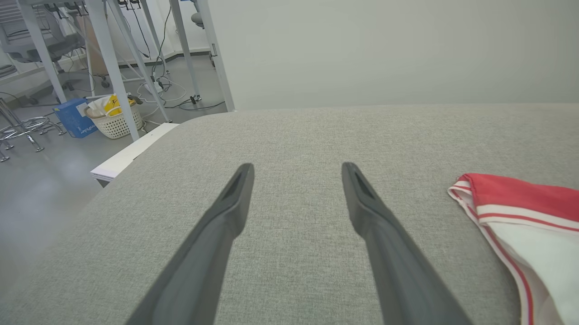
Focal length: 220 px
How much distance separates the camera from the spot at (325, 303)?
roughly 16.5 centimeters
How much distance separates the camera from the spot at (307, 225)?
roughly 21.6 centimeters
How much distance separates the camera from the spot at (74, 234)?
roughly 25.2 centimeters
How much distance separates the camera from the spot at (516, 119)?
roughly 33.0 centimeters
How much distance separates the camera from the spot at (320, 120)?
roughly 38.7 centimeters
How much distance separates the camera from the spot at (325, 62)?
roughly 61.8 centimeters
